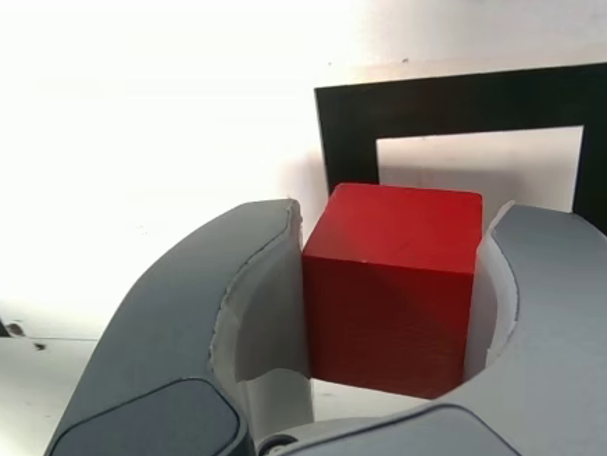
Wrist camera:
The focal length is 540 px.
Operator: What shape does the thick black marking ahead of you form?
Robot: A rectangular outline, partly in view
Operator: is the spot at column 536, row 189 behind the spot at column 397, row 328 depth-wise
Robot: Yes.
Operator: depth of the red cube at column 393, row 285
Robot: 11.6cm.
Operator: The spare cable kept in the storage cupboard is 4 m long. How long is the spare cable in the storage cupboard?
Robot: 4 m
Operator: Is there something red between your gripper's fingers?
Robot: Yes, a red block is between them.
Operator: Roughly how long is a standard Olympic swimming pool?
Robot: 50 metres
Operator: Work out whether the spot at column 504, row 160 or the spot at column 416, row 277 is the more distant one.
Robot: The spot at column 504, row 160.
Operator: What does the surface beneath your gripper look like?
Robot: A flat, white surface
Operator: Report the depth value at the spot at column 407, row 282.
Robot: 11.5cm.
